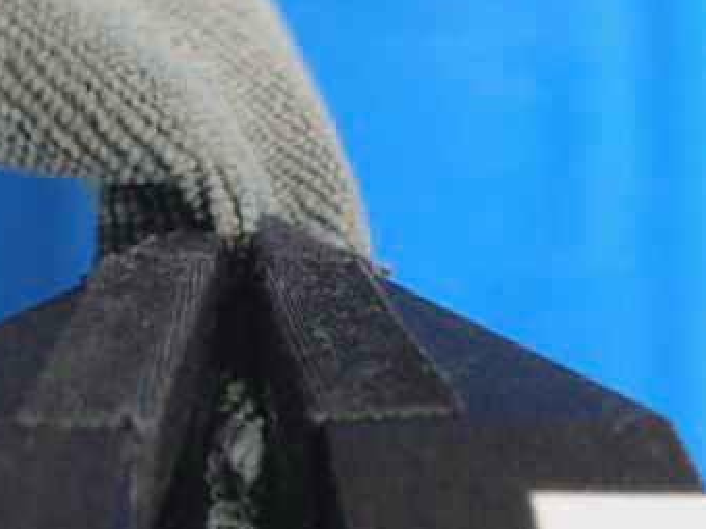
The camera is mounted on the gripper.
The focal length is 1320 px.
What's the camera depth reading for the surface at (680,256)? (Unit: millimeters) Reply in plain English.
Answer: Depth: 411 mm.
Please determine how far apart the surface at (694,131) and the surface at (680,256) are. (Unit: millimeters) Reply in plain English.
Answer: roughly 39 mm
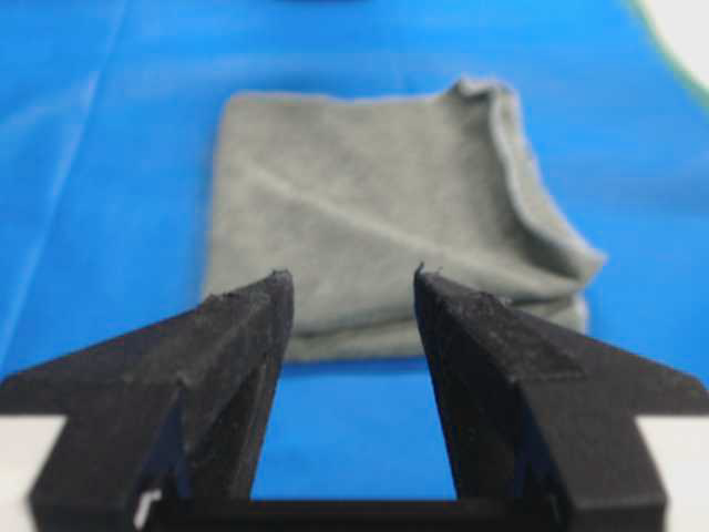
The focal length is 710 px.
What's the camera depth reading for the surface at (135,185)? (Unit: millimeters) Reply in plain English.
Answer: Depth: 515 mm.
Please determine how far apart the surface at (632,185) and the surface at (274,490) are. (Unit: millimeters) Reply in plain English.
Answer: roughly 343 mm
